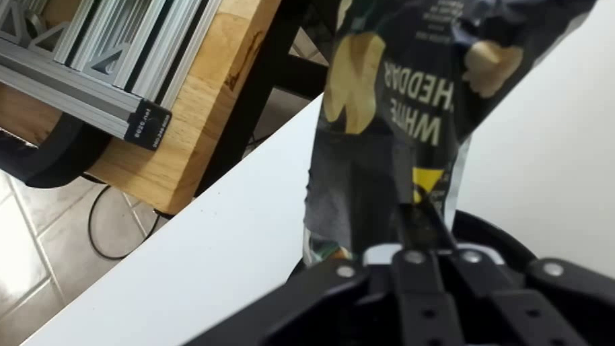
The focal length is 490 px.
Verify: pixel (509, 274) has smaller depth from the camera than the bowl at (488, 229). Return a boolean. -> true
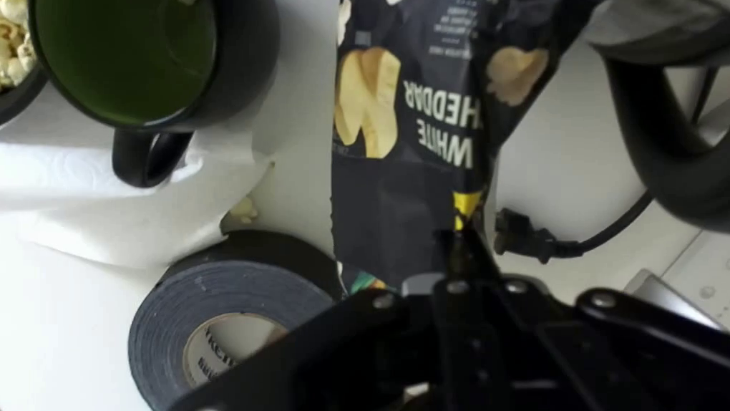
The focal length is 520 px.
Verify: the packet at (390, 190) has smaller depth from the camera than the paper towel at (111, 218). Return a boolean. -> true
